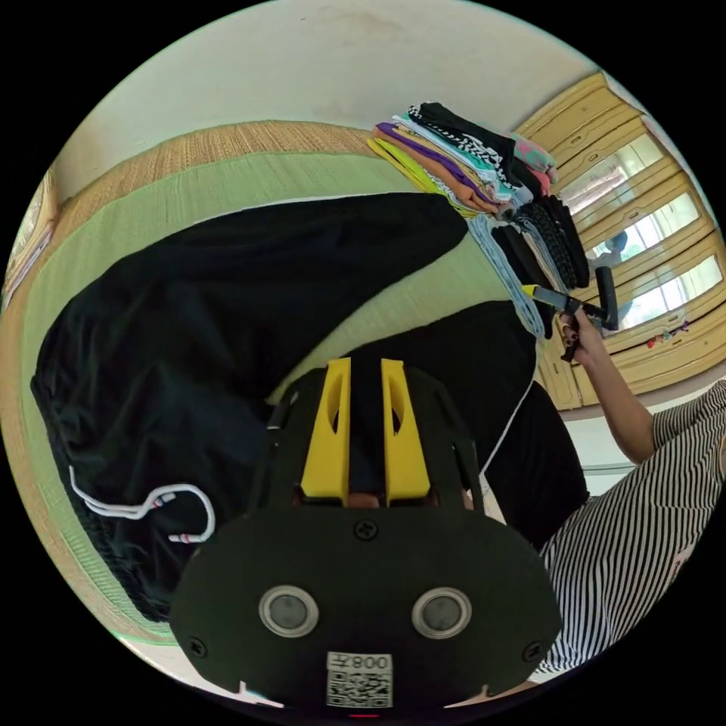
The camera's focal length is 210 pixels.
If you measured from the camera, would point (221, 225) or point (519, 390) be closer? point (221, 225)
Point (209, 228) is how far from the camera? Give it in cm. about 21.9 cm
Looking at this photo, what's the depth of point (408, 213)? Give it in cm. about 40.8 cm
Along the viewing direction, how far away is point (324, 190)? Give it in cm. about 34.6 cm
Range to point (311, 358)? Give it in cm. about 26.1 cm
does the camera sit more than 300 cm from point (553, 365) no
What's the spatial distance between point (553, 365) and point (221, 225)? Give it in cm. about 210.4 cm
